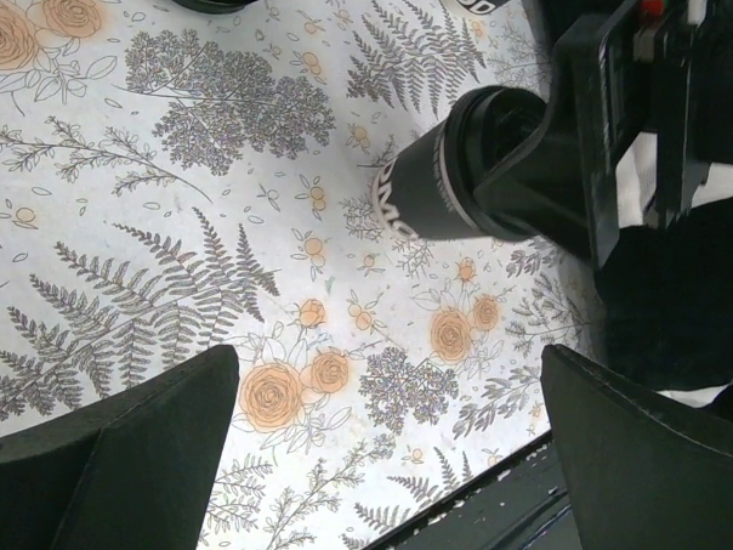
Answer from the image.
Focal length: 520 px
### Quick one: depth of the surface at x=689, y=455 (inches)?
Around 3 inches

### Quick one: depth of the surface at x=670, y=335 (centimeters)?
Around 42 centimeters

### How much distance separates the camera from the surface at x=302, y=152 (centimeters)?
Around 35 centimeters

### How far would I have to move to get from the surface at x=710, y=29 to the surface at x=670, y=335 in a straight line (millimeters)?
Around 318 millimeters

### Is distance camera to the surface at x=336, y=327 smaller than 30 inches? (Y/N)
Y

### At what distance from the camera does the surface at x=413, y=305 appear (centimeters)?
Around 38 centimeters

